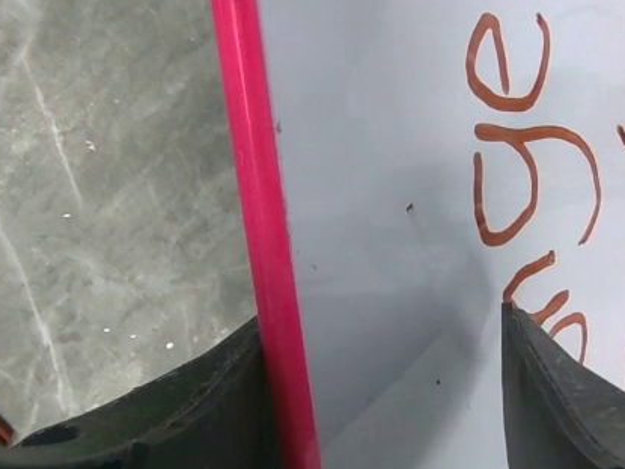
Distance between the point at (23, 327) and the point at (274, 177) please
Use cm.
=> about 20.9 centimetres
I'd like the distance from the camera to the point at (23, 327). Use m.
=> about 0.285 metres
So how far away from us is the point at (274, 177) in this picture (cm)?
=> about 11.3 centimetres
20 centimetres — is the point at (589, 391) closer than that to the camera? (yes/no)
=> yes
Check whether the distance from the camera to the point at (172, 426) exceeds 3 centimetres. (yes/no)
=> yes
